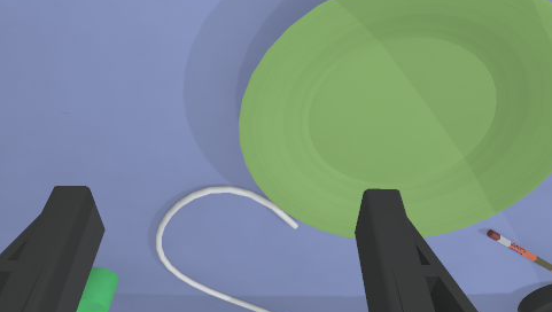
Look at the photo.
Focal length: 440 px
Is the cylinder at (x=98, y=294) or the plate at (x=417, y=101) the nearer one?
The plate, I think.

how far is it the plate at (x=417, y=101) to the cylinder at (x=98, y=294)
My estimate is 35.2 centimetres.

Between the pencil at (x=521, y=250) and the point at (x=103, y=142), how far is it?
Looks like 37.6 centimetres.

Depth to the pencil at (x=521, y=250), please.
Estimated at 40.9 centimetres.

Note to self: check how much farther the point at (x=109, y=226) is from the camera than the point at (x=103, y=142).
Roughly 7.0 centimetres.

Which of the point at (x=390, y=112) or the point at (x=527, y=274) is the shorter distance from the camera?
The point at (x=390, y=112) is in front.

